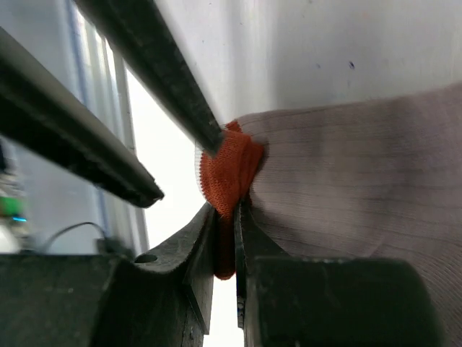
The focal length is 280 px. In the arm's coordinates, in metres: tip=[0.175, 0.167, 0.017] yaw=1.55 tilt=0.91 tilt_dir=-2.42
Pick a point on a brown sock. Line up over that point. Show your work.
Brown sock: at (346, 181)
Where the gripper would land: (239, 202)
Error right in the image: about 0.058 m
Error up in the image: about 0.023 m
Image right, in the arm's axes = (cos(yaw), sin(yaw)) = (cos(1.55), sin(1.55)) = (0.021, 1.000)
Image up, in the arm's axes = (-sin(yaw), cos(yaw)) = (-1.000, 0.021)
Move = error right * image right + error up * image up = 0.058 * (0.021, 1.000) + 0.023 * (-1.000, 0.021) = (-0.022, 0.058) m
New position = tip + move = (0.175, 0.167) + (-0.022, 0.058) = (0.153, 0.225) m
Distance to move = sqrt((-0.022)^2 + 0.058^2) = 0.062 m
Lined up before the move (within 0.02 m)? 0.062 >= 0.02, so no
